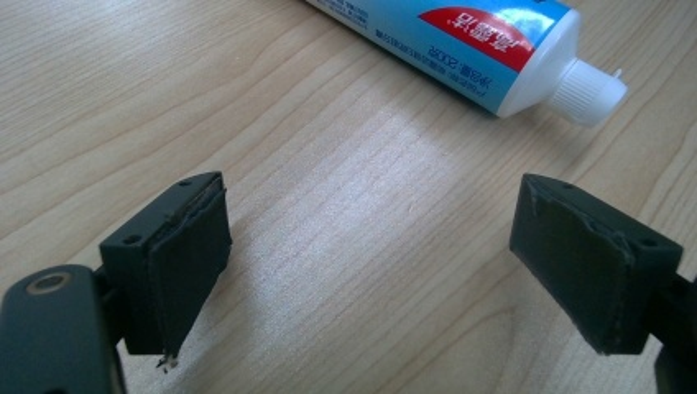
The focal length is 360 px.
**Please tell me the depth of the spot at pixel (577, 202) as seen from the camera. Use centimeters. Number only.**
7.1

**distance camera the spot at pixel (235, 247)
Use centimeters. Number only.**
10.7

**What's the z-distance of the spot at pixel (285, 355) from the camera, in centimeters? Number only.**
9.6

